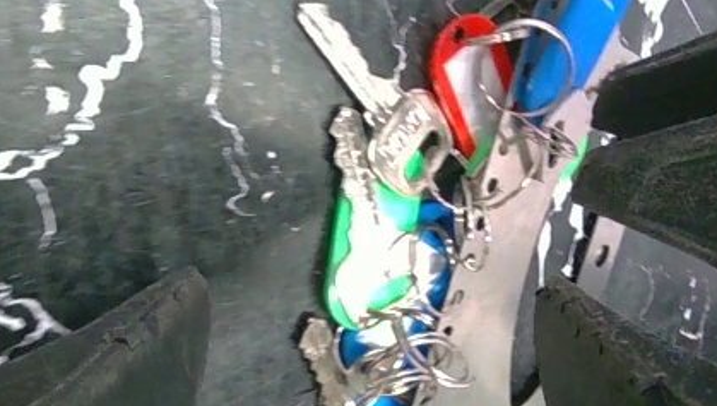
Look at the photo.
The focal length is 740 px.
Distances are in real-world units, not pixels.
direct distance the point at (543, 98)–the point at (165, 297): 10.6 centimeters
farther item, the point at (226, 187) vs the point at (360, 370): The point at (360, 370)
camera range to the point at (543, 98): 18.3 centimeters
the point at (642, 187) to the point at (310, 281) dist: 8.0 centimeters
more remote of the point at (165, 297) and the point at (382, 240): The point at (382, 240)
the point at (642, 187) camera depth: 13.5 centimeters
